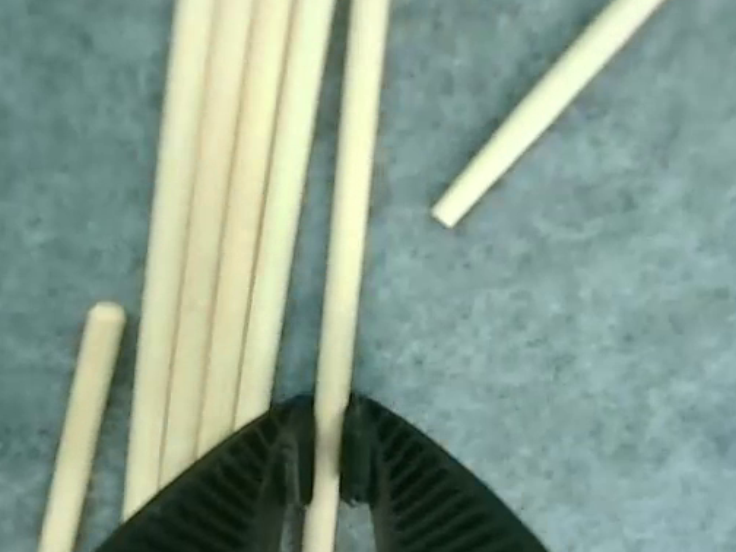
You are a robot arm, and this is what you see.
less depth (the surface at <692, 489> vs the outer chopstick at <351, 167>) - The outer chopstick at <351, 167>
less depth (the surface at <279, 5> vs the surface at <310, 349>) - The surface at <279, 5>
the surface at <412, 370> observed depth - 4.9 inches
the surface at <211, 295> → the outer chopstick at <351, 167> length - 1.4 inches
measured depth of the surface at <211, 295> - 4.7 inches
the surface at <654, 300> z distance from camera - 4.7 inches
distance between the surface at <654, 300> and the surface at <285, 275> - 2.6 inches
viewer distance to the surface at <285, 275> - 4.7 inches
